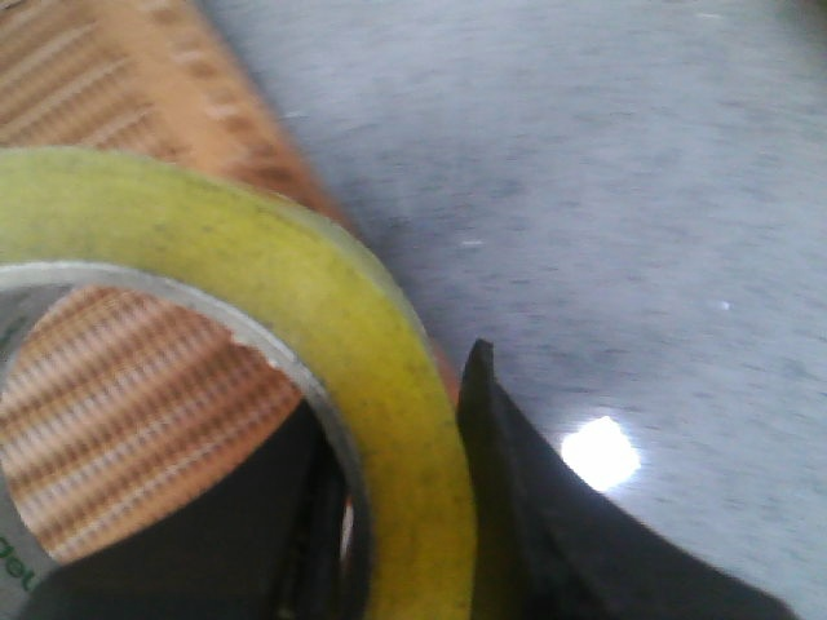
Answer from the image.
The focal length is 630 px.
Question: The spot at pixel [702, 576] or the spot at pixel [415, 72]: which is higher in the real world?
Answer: the spot at pixel [702, 576]

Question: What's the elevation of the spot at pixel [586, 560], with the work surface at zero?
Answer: about 189 millimetres

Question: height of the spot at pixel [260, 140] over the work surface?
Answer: about 65 millimetres

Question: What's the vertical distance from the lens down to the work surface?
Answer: about 258 millimetres

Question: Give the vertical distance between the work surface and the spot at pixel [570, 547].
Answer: about 187 millimetres

